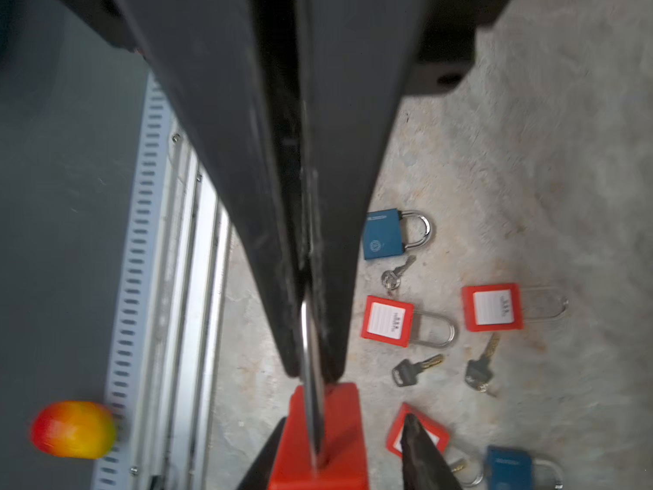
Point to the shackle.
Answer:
(310, 341)

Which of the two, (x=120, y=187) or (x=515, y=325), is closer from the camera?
(x=515, y=325)

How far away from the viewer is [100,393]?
1.127ft

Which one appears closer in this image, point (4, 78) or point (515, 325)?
point (515, 325)

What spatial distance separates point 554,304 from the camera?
0.847 feet

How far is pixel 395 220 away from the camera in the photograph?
28.5cm

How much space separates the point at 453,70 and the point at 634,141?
1.012ft

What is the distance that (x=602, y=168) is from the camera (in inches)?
10.48

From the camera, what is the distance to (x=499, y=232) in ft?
0.91

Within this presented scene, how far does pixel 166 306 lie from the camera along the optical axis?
0.34m

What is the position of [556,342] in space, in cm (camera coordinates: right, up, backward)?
(21.3, -8.4, -25.3)

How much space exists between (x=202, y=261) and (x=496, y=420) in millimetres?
340

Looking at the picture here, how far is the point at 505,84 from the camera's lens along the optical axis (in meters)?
0.30

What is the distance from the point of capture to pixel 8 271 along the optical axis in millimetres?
395

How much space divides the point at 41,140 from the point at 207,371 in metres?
0.36

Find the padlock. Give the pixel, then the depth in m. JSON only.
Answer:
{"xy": [331, 463], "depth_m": 0.063}

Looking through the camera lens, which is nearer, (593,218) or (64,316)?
(593,218)

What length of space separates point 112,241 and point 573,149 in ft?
1.67

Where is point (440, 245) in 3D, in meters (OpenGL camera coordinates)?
(0.115, -0.002, -0.288)
